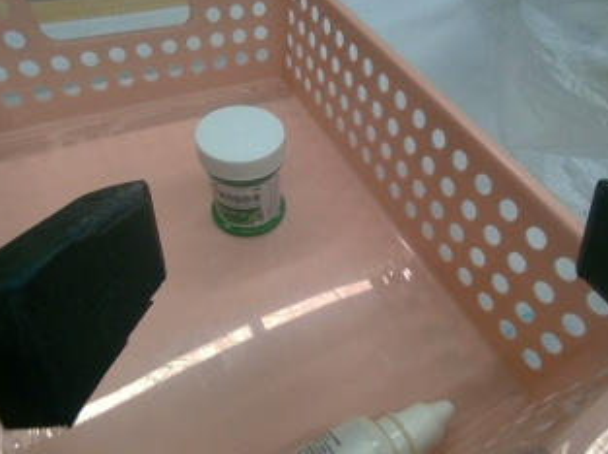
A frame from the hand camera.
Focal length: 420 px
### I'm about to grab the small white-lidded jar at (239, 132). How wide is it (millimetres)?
The estimated width of the small white-lidded jar at (239, 132) is 32 millimetres.

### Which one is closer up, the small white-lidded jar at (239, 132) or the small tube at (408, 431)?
In this photo, of the small white-lidded jar at (239, 132) and the small tube at (408, 431), the one closer to the camera is the small tube.

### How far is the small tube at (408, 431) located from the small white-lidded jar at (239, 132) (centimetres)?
The distance separating the small tube at (408, 431) and the small white-lidded jar at (239, 132) is roughly 14.2 centimetres.

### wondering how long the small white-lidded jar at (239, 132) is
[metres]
The longest measurement of the small white-lidded jar at (239, 132) is around 0.065 metres.

